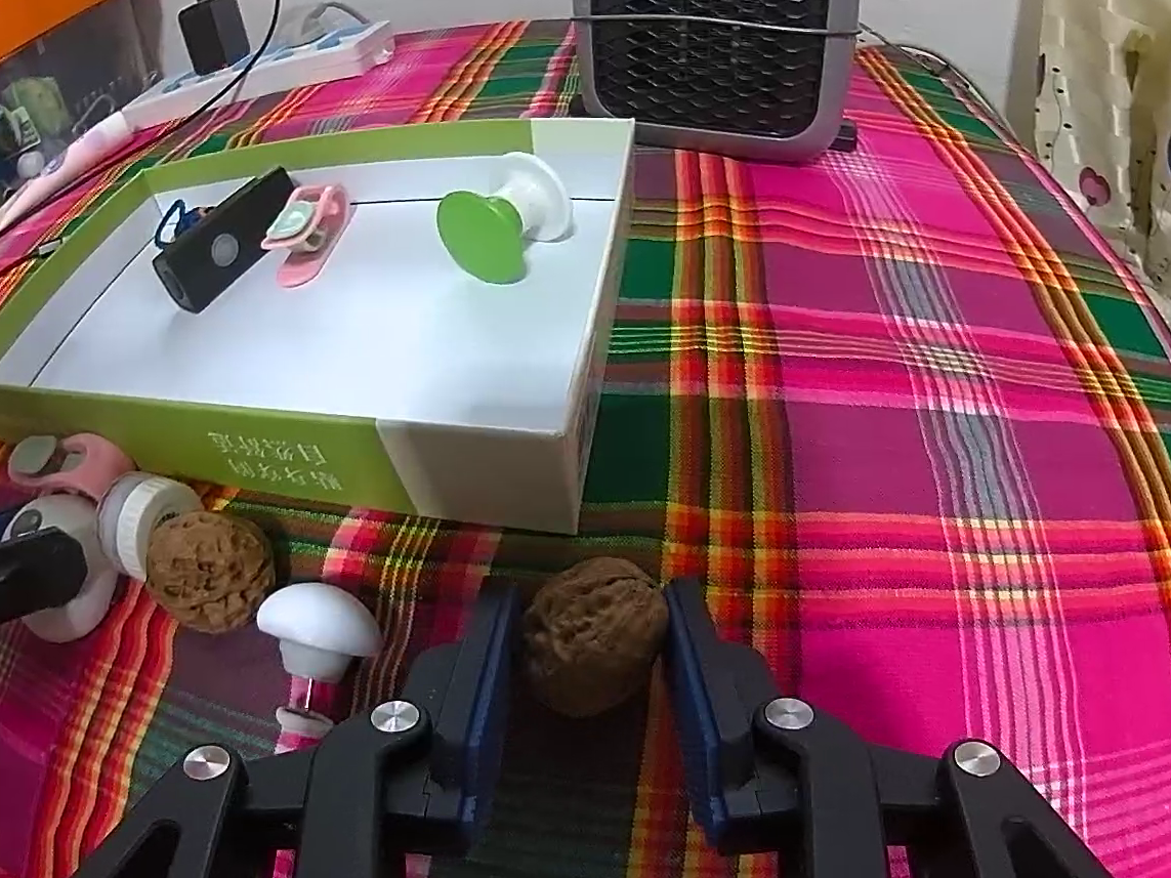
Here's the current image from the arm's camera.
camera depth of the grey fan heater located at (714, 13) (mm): 197
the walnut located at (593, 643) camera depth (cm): 10.0
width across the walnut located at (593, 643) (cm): 2.5
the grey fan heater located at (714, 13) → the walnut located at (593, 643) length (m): 0.223
